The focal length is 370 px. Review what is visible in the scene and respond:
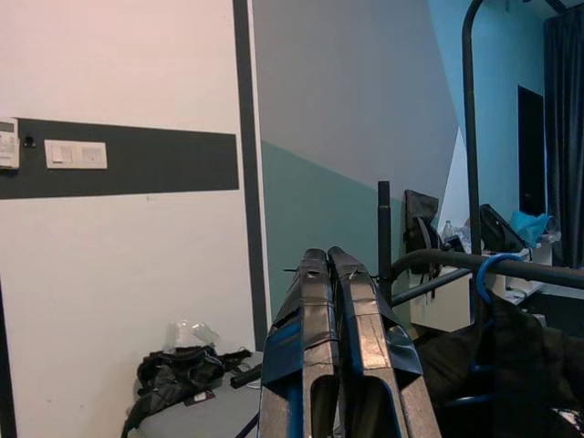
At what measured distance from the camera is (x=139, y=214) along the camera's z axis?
1084mm

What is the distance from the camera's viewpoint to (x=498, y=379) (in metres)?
0.317

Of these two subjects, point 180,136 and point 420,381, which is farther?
point 180,136

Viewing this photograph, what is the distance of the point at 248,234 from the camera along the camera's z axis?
4.461ft

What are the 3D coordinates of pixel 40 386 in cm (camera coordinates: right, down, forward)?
(-64.0, 44.3, 92.7)

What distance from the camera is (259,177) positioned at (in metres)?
1.395

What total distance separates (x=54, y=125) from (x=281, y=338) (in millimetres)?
1107

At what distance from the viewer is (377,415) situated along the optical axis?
0.201 ft

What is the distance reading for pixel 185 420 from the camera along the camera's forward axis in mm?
841

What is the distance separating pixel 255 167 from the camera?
4.548ft

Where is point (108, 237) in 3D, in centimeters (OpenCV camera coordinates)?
(-51.8, 7.1, 102.9)

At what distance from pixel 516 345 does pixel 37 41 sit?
118.4cm

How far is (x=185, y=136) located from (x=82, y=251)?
0.459 meters

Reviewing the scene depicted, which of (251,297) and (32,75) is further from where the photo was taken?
(251,297)

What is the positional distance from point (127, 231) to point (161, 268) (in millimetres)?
153

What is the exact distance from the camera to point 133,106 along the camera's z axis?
3.547 feet

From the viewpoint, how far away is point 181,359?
0.967m

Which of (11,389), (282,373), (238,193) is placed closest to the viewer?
(282,373)

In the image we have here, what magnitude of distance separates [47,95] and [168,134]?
321 millimetres

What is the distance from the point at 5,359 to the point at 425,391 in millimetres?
1128

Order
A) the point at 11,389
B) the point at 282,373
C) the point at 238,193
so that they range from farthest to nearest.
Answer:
the point at 238,193, the point at 11,389, the point at 282,373

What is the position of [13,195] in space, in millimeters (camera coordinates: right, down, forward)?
(-686, -40, 898)
